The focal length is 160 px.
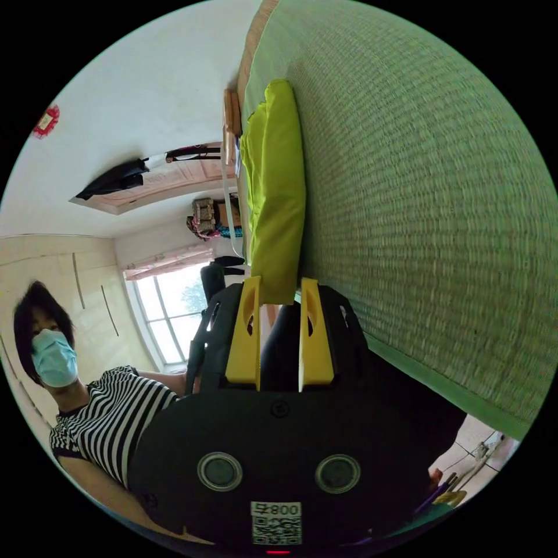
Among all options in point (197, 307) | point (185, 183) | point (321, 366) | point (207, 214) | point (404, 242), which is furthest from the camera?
point (197, 307)

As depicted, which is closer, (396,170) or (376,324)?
(396,170)

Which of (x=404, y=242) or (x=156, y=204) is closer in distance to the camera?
(x=404, y=242)

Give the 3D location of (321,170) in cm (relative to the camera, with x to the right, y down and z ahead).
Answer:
(4.3, -12.5, 15.2)

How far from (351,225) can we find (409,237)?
0.058 meters

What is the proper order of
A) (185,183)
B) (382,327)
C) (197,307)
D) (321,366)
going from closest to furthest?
(321,366), (382,327), (185,183), (197,307)

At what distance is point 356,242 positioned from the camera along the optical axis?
0.426 feet

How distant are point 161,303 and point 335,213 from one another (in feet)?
11.517

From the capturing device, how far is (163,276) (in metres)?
2.568

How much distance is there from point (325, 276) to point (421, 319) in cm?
11.6

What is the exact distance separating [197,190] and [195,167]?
41.0 centimetres

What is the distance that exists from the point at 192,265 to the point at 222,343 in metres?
2.861

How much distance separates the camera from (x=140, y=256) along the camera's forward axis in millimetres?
2195

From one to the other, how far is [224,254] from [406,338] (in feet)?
9.338

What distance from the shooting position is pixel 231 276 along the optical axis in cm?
280.7

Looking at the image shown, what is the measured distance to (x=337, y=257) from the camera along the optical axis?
0.526 feet

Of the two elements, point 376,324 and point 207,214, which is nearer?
point 376,324

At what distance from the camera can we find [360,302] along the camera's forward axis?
0.135 metres

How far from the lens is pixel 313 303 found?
96mm

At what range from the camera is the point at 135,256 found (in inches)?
85.07

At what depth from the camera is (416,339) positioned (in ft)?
0.271

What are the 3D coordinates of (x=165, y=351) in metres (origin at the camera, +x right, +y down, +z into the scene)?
(-2.642, 1.510, 2.970)

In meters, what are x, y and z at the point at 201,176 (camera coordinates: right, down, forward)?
(-0.867, -1.160, 1.421)
